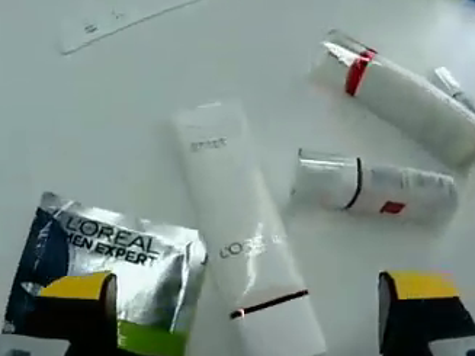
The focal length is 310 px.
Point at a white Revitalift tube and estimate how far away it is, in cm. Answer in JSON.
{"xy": [252, 266], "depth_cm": 14.5}
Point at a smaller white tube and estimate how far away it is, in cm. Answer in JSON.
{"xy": [333, 180], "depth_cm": 18.3}
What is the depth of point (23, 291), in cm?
13.5
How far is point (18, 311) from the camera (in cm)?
12.6
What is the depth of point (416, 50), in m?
0.341
